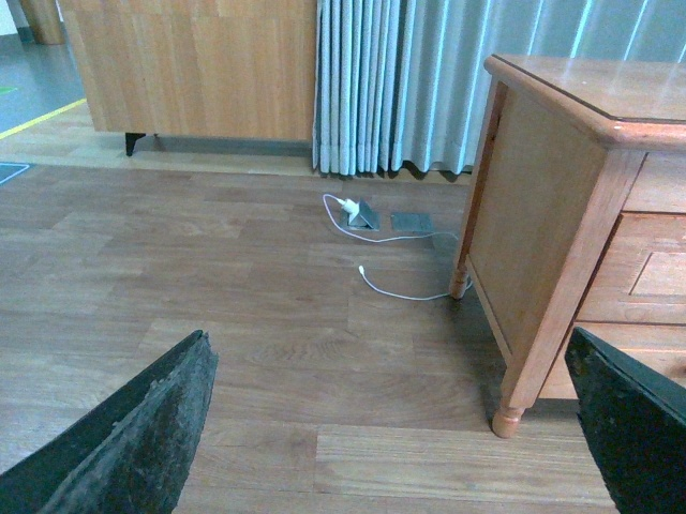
Point [222, 59] is at a depth of 1471 mm.
Point [25, 272] has a depth from the camera of 1042 mm.
The distance from the camera to the cabinet at [536, 213] is 564 mm.
Measured from the camera, point [235, 330] is 898 mm away.
Point [494, 137] has a depth from the camera of 757 mm.
The Euclidean distance from point [25, 272] to the cabinet at [536, 213] measures 1146 mm.
Checking point [463, 103] against point [598, 266], the farther from the camera turns out to be point [463, 103].
The camera is separated from point [530, 466] by 653 mm.
